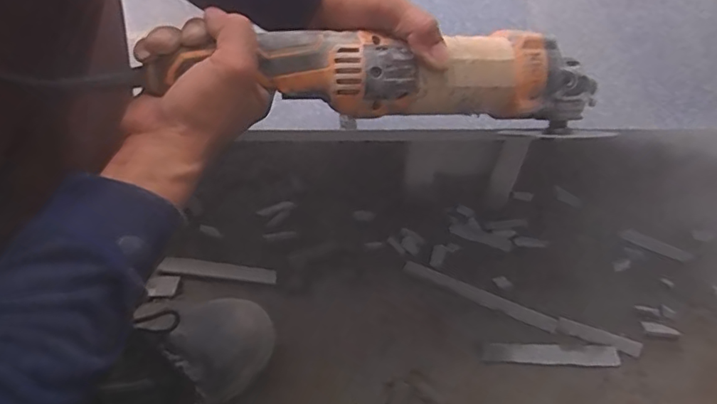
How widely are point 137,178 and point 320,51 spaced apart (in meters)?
0.16

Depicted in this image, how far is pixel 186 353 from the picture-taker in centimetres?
53.2

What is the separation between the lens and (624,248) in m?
0.67

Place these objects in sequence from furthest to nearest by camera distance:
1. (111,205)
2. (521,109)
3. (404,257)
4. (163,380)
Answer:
(404,257) → (163,380) → (521,109) → (111,205)

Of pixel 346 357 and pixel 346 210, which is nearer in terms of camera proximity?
pixel 346 357

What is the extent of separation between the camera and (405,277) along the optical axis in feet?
2.14

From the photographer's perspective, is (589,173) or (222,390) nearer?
(222,390)

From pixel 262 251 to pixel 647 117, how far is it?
468 millimetres

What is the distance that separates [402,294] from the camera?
640 millimetres

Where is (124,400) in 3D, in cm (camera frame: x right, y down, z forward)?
(-21.3, 18.0, 48.2)

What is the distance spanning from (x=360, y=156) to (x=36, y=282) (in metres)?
0.53

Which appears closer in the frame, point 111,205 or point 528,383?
point 111,205

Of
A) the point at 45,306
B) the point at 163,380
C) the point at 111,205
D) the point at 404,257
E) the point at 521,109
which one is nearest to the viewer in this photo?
the point at 45,306

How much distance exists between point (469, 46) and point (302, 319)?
0.37 metres

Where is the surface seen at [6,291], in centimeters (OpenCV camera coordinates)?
(-18.5, 4.7, 27.8)

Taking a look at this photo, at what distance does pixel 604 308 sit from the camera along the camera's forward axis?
62.4 centimetres

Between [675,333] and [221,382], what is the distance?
0.51 m

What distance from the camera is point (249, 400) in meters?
0.56

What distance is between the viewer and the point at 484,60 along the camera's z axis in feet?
1.38

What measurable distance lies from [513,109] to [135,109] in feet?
0.96

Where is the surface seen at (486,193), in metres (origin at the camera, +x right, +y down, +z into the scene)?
(0.171, -0.011, 0.706)

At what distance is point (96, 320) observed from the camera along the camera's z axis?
290mm

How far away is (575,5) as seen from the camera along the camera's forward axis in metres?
0.64
